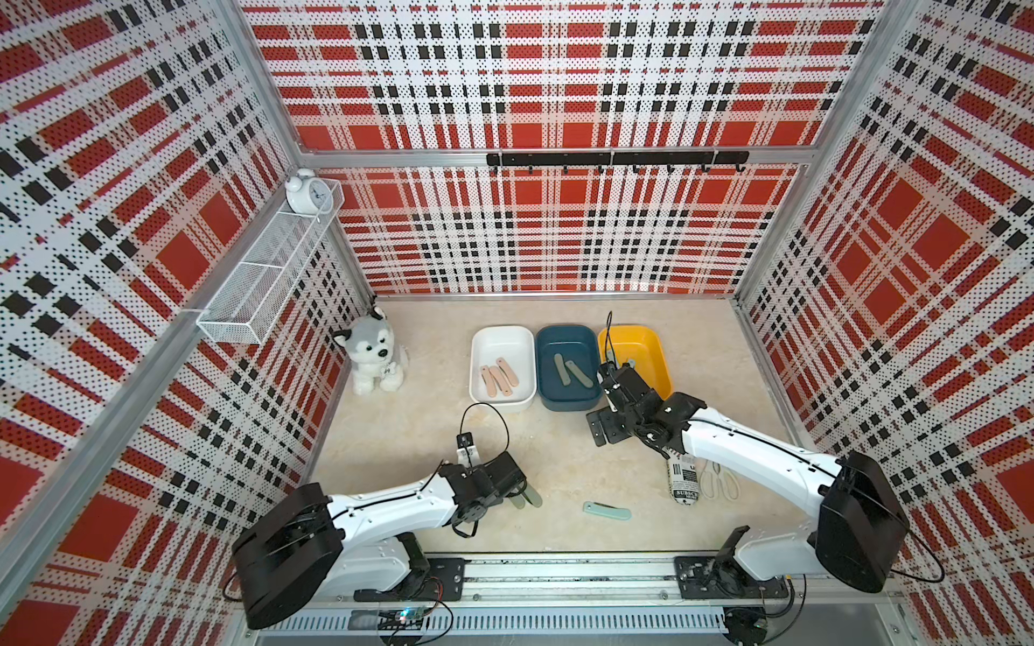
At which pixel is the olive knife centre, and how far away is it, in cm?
(559, 359), 107.6 cm
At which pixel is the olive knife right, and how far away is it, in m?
(587, 381), 1.032 m
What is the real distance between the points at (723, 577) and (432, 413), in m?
0.705
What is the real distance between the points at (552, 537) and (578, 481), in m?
0.127
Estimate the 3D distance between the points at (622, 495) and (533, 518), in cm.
19.8
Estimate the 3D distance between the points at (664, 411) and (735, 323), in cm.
72.8
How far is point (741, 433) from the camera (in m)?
0.524
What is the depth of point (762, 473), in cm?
48.8
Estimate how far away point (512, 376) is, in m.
1.060
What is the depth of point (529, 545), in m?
0.793
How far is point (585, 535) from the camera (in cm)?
80.9
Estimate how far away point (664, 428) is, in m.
0.577
